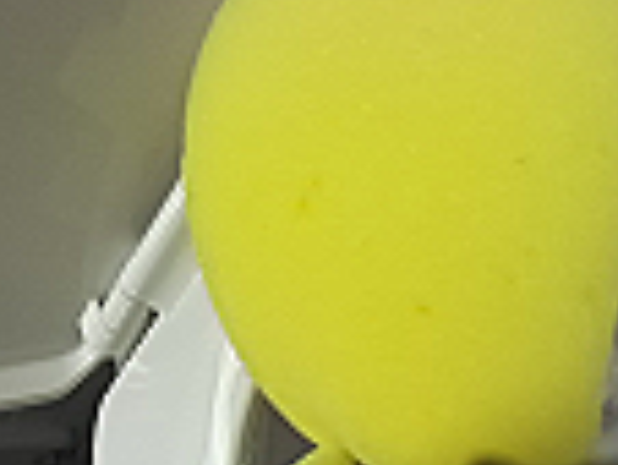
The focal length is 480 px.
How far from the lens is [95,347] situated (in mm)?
250

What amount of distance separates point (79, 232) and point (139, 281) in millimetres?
36

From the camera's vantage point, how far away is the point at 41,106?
0.20m

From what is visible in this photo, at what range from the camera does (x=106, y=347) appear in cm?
24.9

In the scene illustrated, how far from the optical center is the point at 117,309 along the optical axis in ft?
0.79

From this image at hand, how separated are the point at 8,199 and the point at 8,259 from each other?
31 millimetres

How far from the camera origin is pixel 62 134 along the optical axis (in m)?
0.21

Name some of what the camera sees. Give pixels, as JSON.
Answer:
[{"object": "sponge", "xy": [423, 227]}]

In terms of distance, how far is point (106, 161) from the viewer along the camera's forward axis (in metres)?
0.22

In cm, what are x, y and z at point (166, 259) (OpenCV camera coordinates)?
(-6.7, 1.3, 23.1)

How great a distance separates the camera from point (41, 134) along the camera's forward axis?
205 mm

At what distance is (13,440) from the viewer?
2.532ft

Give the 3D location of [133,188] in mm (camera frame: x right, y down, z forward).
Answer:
(-81, -20, 227)

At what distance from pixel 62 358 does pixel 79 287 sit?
4.4 centimetres
